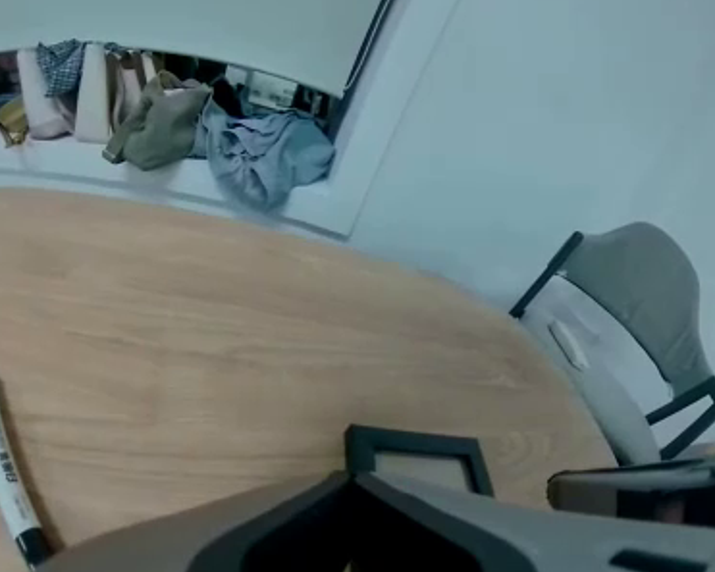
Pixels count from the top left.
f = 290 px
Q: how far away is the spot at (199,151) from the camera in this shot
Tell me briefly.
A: Depth: 64.4 centimetres.
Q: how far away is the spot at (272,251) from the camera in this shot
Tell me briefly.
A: Depth: 32.8 centimetres.
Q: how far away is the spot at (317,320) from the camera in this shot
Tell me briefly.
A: Depth: 26.5 centimetres.
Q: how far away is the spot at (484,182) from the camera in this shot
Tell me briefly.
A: Depth: 81.3 centimetres.
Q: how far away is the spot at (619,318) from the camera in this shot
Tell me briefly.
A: Depth: 65.6 centimetres.
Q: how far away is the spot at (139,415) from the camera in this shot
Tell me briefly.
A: Depth: 13.5 centimetres.
